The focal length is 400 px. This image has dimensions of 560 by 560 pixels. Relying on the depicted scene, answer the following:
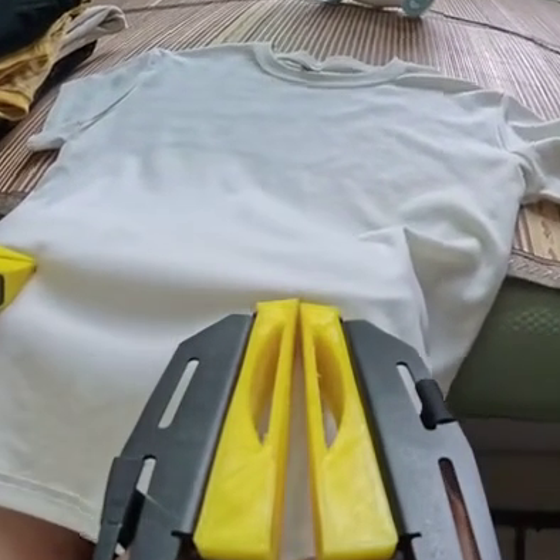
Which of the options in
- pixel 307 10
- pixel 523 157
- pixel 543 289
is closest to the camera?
pixel 543 289

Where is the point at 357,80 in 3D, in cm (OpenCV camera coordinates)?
(9.7, -26.2, 48.1)

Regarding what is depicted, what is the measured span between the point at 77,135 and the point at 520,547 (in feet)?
3.099

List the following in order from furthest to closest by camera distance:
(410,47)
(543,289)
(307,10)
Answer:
(307,10) > (410,47) > (543,289)

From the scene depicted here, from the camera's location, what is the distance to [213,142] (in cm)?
41.6

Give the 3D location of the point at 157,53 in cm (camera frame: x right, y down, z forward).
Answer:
(-18.4, -33.3, 52.5)

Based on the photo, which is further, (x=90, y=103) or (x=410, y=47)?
(x=410, y=47)

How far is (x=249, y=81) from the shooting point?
1.602 ft

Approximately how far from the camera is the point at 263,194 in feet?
1.195

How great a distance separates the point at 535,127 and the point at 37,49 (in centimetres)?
66.8

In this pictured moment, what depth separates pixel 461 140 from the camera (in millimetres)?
403

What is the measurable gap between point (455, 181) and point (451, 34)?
481 millimetres

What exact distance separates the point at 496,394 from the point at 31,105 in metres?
0.723

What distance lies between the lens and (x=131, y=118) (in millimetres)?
442

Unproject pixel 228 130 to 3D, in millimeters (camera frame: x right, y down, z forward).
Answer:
(-59, -167, 429)

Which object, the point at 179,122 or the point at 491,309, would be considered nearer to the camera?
the point at 491,309

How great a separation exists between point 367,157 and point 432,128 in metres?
0.101

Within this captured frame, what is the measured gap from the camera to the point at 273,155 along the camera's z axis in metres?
0.399

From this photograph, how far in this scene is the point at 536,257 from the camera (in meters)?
0.307

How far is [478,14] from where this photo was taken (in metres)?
0.744

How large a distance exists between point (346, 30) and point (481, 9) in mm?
479

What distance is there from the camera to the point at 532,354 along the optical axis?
11.57 inches

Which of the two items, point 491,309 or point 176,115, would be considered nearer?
point 491,309
